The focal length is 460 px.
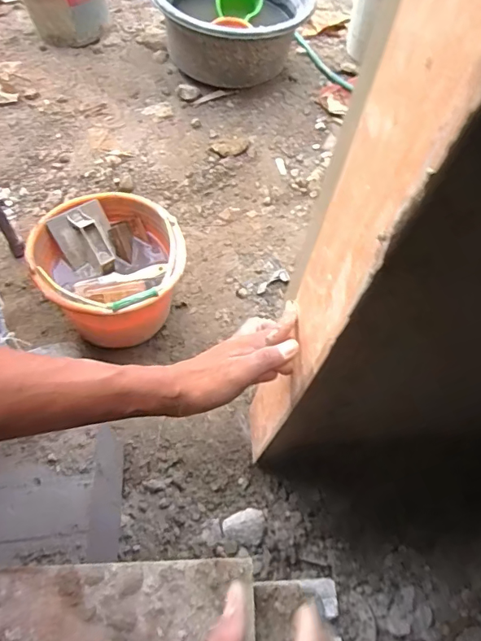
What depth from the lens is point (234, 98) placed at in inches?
55.10

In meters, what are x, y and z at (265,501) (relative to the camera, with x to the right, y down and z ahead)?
(0.045, 0.303, 0.880)

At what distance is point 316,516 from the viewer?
0.87m

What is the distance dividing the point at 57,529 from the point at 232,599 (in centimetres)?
34.1

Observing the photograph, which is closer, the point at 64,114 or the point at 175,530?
the point at 175,530

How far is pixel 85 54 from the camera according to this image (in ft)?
4.89

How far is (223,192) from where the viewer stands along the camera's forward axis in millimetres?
1232

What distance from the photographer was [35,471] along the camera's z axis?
2.114 feet

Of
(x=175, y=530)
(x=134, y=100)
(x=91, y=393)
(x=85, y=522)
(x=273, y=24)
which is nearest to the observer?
(x=91, y=393)

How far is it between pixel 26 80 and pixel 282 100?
2.729 feet

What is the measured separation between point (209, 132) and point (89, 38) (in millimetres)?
635

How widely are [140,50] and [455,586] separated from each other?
1715mm

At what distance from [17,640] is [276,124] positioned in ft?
4.30

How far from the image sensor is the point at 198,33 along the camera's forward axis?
123.4cm

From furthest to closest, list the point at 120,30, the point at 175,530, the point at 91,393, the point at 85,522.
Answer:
the point at 120,30, the point at 175,530, the point at 85,522, the point at 91,393

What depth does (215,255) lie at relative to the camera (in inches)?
44.95

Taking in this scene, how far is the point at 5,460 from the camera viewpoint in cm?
64.8

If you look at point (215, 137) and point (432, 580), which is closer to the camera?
point (432, 580)

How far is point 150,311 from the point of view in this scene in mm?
875

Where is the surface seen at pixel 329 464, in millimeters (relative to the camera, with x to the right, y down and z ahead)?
(166, 251, 914)

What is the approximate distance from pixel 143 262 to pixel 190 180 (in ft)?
1.31

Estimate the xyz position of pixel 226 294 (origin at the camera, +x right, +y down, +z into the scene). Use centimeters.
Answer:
(-3.2, -7.9, 107.7)

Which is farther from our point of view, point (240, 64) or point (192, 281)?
point (240, 64)
